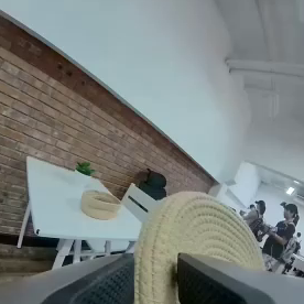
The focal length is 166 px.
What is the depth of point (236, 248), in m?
0.17
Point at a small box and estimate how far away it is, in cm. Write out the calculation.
Pixel: (99, 206)
Edge pixels: (81, 203), (120, 207)
Size in pixels = sqrt((120 - 81)**2 + (207 - 203)**2) = 39 px
Actual size ~ 18.7 cm
Depth = focal length * actual size / size in pixels = 166 * 18.7 / 39 = 79.6 cm
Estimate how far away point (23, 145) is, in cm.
94.9
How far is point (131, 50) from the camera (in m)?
1.06
